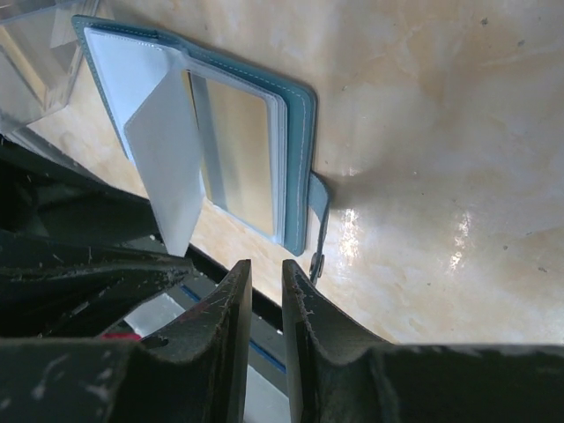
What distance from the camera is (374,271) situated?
0.190 meters

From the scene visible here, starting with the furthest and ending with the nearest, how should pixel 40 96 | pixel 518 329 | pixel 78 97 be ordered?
pixel 78 97 > pixel 40 96 > pixel 518 329

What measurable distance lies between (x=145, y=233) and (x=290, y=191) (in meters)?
0.078

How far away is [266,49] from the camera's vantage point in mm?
155

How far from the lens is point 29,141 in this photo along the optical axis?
0.576 metres

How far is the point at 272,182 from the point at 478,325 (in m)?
0.112

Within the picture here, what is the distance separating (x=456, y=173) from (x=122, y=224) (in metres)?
0.148

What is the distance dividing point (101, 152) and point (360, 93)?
31.5 cm

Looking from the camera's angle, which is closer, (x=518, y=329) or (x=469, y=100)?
(x=469, y=100)

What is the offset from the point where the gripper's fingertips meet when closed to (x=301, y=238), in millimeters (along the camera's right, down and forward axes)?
(17, -7, 60)

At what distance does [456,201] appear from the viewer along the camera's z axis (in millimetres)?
136

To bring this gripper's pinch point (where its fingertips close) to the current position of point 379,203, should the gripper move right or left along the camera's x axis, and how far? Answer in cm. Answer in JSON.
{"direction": "right", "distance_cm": 4.7}

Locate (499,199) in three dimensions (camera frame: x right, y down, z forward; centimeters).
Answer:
(7.1, -0.4, 12.5)

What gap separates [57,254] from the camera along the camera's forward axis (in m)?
0.128

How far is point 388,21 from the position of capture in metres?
0.117

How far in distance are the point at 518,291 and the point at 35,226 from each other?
0.644 ft

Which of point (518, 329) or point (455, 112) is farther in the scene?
point (518, 329)

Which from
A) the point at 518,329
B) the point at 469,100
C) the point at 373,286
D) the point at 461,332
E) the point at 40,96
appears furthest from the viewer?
the point at 40,96

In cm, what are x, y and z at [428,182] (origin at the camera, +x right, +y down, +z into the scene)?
(5.3, -1.0, 13.9)

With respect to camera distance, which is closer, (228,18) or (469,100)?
(469,100)

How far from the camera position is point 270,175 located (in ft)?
0.617

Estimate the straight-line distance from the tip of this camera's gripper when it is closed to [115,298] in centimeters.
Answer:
6.4

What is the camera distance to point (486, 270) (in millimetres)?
144

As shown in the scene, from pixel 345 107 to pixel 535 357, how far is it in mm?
123

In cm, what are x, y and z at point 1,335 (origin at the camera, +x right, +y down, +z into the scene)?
(-9.9, 4.4, 13.1)

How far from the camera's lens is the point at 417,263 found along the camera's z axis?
16.6cm

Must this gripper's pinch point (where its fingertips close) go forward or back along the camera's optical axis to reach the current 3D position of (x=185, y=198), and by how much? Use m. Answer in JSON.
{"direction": "forward", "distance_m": 0.055}
